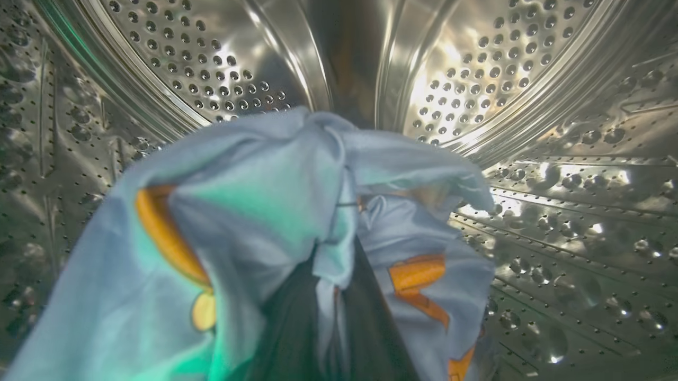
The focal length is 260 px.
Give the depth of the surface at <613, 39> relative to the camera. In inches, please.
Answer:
7.1 inches
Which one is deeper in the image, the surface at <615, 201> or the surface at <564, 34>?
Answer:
the surface at <564, 34>
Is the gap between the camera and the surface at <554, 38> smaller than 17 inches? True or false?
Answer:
true
